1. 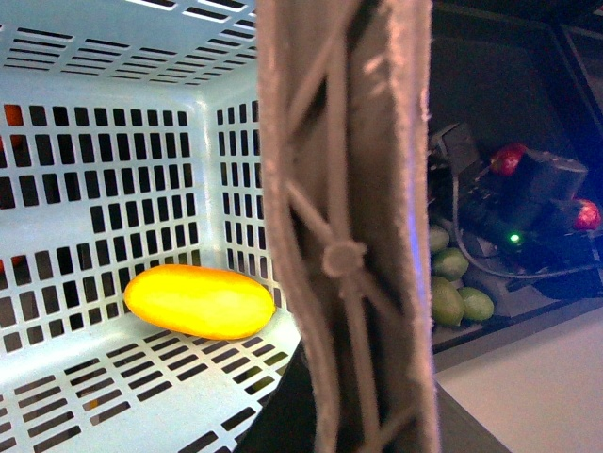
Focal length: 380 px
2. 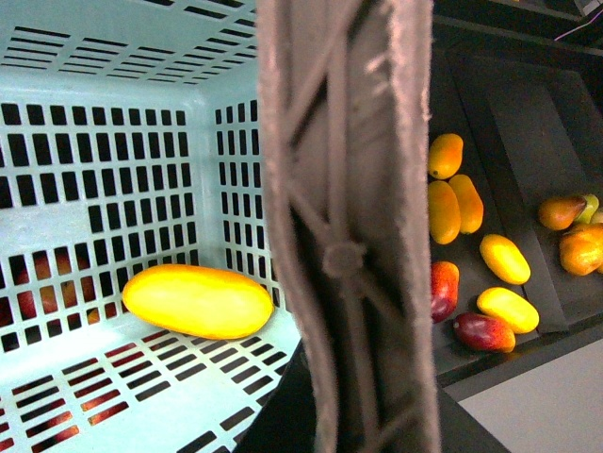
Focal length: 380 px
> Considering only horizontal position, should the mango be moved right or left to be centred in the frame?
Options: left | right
left
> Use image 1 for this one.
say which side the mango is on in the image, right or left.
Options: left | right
left
